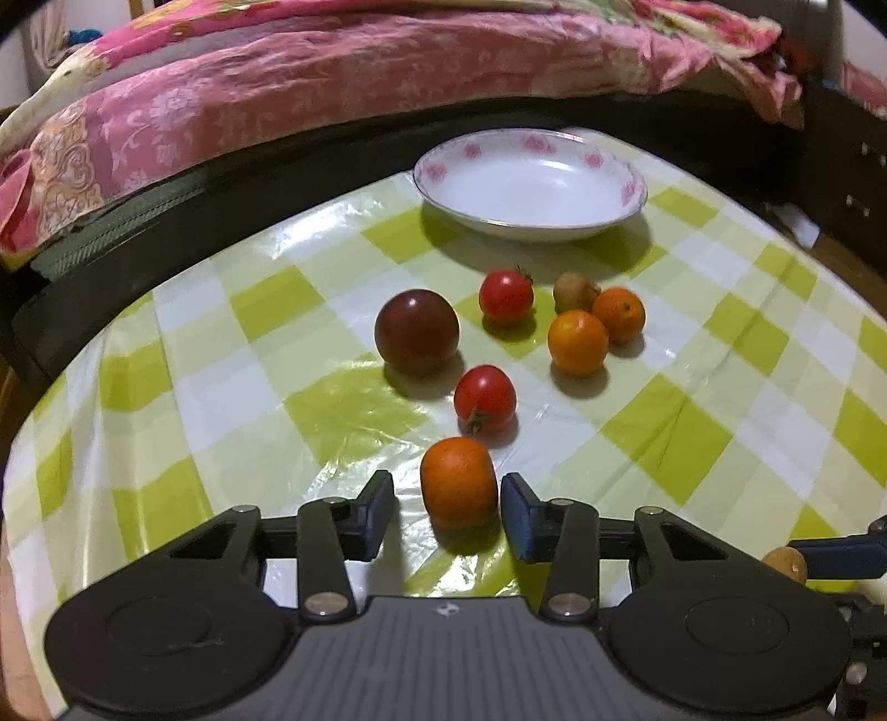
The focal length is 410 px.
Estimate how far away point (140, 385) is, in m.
0.215
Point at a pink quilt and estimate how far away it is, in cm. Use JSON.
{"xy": [344, 89], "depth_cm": 28.5}
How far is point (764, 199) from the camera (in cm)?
94.2
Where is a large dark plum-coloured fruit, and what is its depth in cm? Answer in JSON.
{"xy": [417, 331], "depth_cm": 19.3}
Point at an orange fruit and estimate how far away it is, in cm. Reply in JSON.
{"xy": [459, 483], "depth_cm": 14.5}
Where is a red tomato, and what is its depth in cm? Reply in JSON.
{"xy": [485, 401], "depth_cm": 17.8}
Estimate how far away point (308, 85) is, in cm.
26.6
